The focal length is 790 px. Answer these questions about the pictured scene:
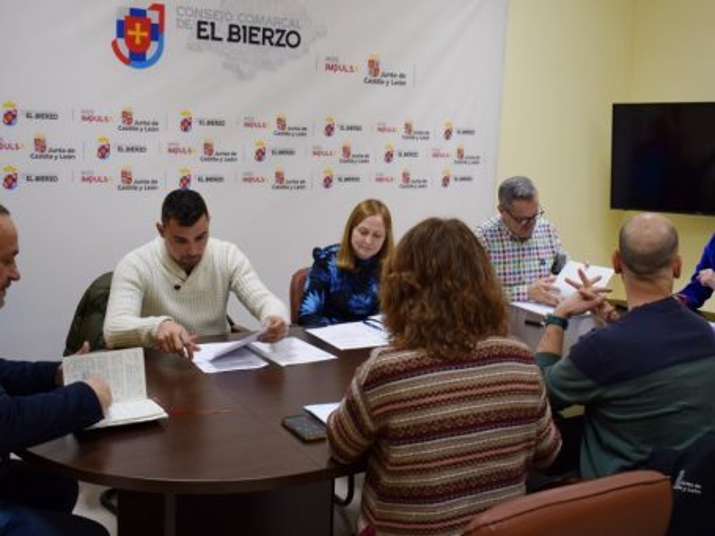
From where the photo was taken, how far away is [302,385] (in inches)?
92.4

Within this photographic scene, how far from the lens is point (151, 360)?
257cm

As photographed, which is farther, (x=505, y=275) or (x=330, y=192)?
(x=330, y=192)

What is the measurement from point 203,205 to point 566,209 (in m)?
3.40

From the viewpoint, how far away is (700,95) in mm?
5330

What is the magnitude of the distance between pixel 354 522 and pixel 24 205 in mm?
2151

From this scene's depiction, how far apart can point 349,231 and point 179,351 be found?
1.07 metres

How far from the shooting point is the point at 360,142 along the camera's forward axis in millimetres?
4699

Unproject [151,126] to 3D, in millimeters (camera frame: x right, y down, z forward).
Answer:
(-1059, -727, 4050)

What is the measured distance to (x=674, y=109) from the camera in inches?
203

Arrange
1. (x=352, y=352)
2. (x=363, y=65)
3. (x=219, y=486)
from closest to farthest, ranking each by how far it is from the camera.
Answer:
(x=219, y=486) < (x=352, y=352) < (x=363, y=65)

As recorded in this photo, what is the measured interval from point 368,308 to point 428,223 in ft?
5.02

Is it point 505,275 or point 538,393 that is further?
point 505,275

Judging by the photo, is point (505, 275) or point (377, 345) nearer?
point (377, 345)

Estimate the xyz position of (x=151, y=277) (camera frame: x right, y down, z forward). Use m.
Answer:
(-0.80, 0.04, 3.05)

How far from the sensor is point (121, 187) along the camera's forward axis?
13.2 ft

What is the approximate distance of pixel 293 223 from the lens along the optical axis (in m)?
4.55

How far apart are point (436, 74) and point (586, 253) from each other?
1.86m

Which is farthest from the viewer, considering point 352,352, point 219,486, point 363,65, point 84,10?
point 363,65

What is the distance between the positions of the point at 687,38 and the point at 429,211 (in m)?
2.18

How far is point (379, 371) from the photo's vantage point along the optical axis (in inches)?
65.9

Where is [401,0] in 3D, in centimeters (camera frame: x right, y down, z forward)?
(26, -160, 472)

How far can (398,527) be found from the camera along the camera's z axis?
1726 millimetres
